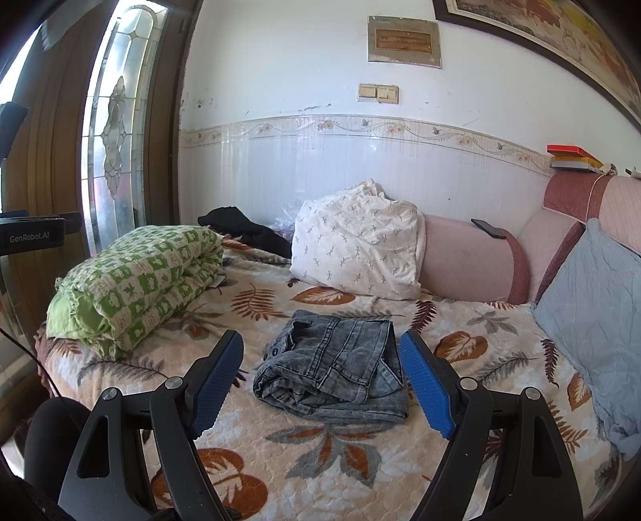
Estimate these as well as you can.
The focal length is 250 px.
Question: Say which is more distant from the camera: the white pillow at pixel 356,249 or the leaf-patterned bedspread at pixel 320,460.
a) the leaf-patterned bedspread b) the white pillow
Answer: b) the white pillow

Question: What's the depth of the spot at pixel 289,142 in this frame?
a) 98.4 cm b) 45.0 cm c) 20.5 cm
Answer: a) 98.4 cm

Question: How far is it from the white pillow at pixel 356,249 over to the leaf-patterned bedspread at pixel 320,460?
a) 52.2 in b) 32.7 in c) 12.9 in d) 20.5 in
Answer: d) 20.5 in

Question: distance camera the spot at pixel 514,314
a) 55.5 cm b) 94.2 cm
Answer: a) 55.5 cm

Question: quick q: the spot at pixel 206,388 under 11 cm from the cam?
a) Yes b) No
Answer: a) Yes

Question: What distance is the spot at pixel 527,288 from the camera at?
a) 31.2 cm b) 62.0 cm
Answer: b) 62.0 cm

